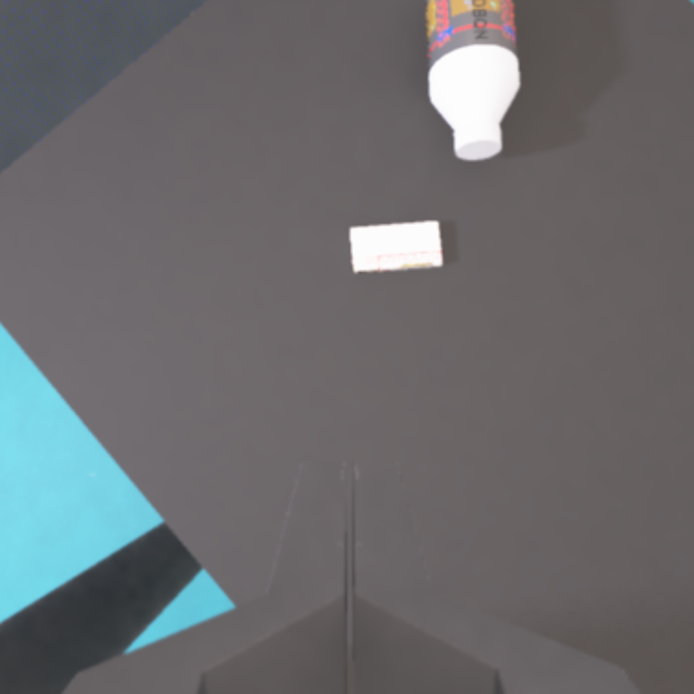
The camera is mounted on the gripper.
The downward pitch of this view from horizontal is 84 deg.
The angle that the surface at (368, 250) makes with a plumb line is 90 deg.
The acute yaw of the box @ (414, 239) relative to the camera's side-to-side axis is 4 deg.
